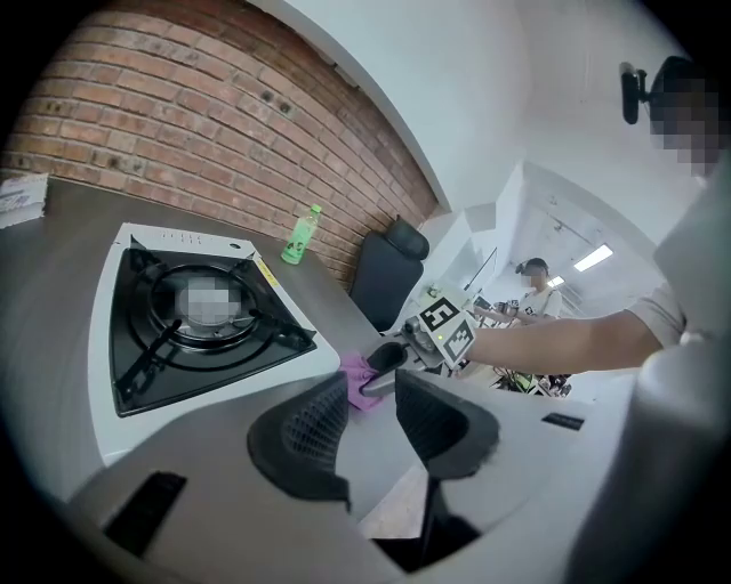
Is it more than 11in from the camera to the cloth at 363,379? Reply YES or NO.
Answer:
NO
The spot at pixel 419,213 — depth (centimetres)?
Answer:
111.4cm
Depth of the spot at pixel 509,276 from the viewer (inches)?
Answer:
138.4in
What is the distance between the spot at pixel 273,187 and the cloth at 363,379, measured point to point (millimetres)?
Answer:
677mm
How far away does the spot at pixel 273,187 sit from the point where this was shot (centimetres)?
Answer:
53.1cm
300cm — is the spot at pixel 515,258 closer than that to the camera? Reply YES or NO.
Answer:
NO
